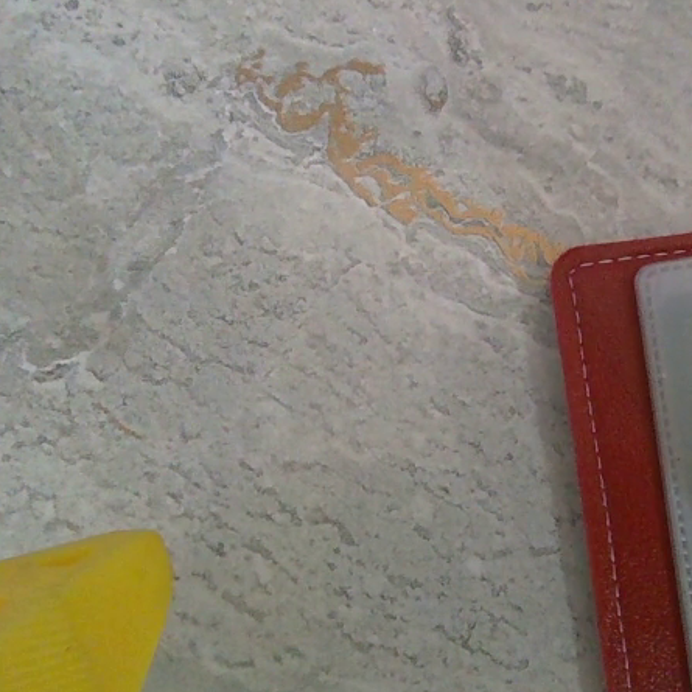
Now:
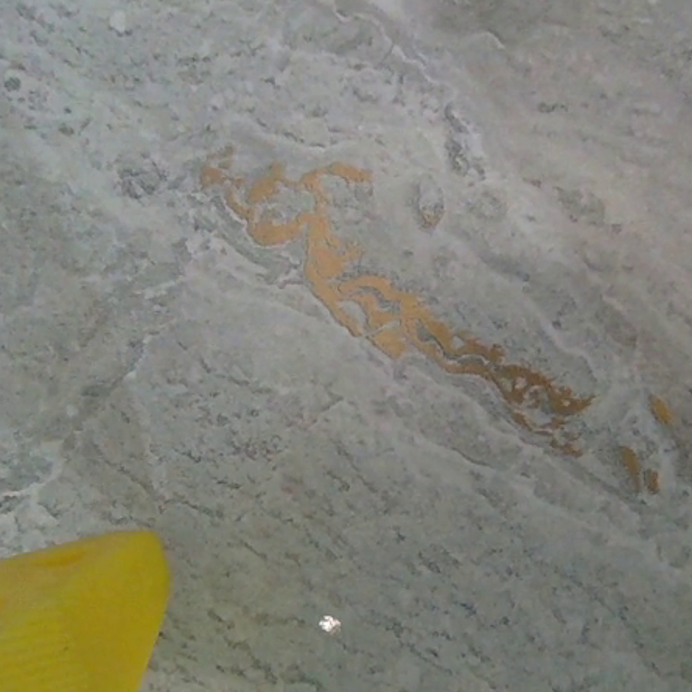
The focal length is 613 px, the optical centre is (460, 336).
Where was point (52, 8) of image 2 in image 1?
out of view
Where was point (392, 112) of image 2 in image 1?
[402, 16]
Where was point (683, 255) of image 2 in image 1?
[656, 126]
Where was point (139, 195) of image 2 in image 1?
[181, 94]
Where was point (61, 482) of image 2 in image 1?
[107, 349]
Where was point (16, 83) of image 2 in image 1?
[75, 3]
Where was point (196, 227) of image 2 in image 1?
[231, 119]
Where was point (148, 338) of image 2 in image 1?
[188, 217]
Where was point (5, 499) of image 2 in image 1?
[56, 367]
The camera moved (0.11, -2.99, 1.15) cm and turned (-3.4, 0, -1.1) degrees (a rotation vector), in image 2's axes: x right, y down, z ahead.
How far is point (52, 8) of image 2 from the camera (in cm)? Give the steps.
In image 1: out of view, so can't triangulate
Depth by eye ≈ 10.0 cm
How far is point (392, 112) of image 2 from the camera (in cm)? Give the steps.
In image 1: (402, 16)
Lens distortion: small
With the camera's turn undone = (402, 16) rotated by (3.4, 0, 1.1) degrees = (407, -33)
Parallax in y = -33 - 112 = -145 px
Pixels from centre = -33 - 336 = -369 px
Depth = (focal length · move down - pixels from centre · move ahead) / parallax = (613 · (-2.99) - (-369) · 1.15) / (-145) = (-1832.87 - (-424.35)) / (-145) = -1408.52 / (-145) = 9.7 cm
